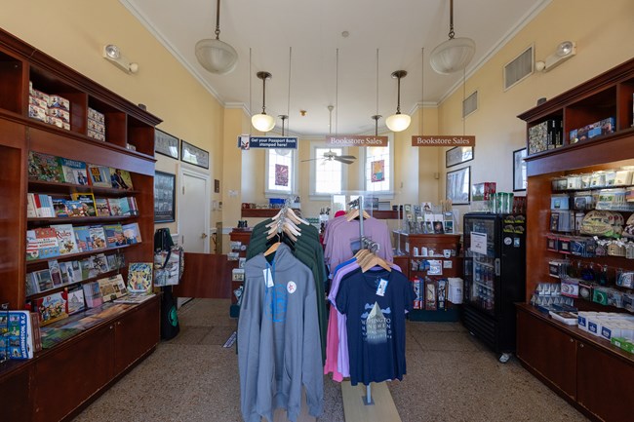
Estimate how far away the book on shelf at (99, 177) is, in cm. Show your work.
Edge pixels: (89, 175), (110, 175)
Real size ≈ 21.1 cm
Apparent size = 110 - 89 = 21 px
Focal length ≈ 280 px
Depth = focal length * real size / apparent size = 280 * 21.1 / 21 = 281.3 cm
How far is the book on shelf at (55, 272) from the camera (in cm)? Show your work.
Edge pixels: (52, 260), (58, 287)
Real size ≈ 23.5 cm
Apparent size = sqrt((58 - 52)^2 + (287 - 260)^2) = 28 px
Depth = focal length * real size / apparent size = 280 * 23.5 / 28 = 235.0 cm
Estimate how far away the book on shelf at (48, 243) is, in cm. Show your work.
Edge pixels: (44, 227), (50, 257)
Real size ≈ 24.2 cm
Apparent size = sqrt((50 - 44)^2 + (257 - 227)^2) = 31 px
Depth = focal length * real size / apparent size = 280 * 24.2 / 31 = 218.6 cm
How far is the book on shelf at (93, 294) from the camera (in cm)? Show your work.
Edge pixels: (90, 282), (95, 307)
Real size ≈ 24.9 cm
Apparent size = sqrt((95 - 90)^2 + (307 - 282)^2) = 25 px
Depth = focal length * real size / apparent size = 280 * 24.9 / 25 = 278.9 cm
